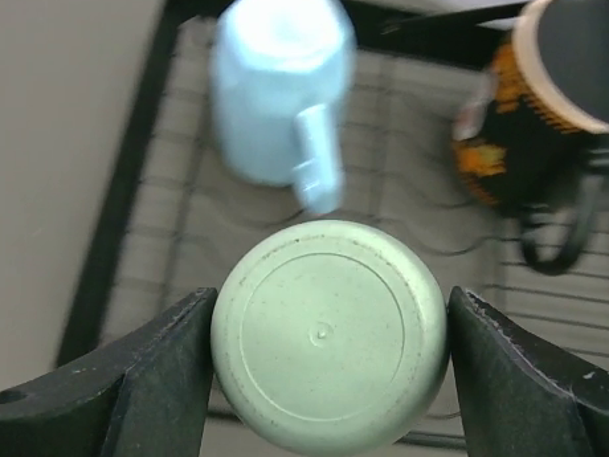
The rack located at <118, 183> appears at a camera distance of 32.1 centimeters.
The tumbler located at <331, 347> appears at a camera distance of 11.7 centimeters.
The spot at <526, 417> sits 8.3 centimeters from the camera.
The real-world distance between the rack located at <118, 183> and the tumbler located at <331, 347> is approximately 24.2 centimeters.
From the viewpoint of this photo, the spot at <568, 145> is 27.1 centimeters away.
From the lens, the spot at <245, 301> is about 12.3 centimeters away.
